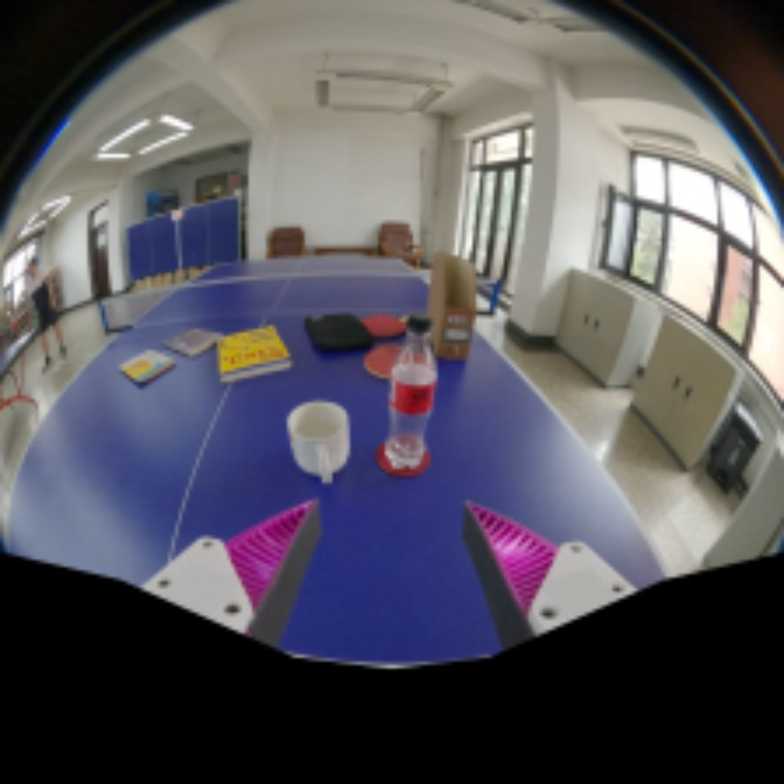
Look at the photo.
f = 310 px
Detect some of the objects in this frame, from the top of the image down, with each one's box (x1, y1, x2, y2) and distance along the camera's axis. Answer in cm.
- blue folding partition: [126, 196, 242, 280], 474.4 cm
- brown armchair: [378, 224, 424, 270], 556.2 cm
- brown armchair: [266, 228, 304, 259], 511.7 cm
- brown cardboard box: [427, 256, 476, 360], 79.4 cm
- gray metal cabinet: [556, 270, 658, 385], 231.0 cm
- clear plastic bottle: [385, 315, 438, 469], 39.3 cm
- red table tennis paddle: [360, 315, 406, 340], 97.4 cm
- small colorful book: [217, 326, 290, 382], 76.9 cm
- small colorful book: [164, 329, 224, 357], 84.0 cm
- red table tennis paddle: [364, 343, 402, 378], 77.7 cm
- small colorful book: [119, 350, 175, 385], 68.7 cm
- white mug: [287, 402, 350, 483], 50.2 cm

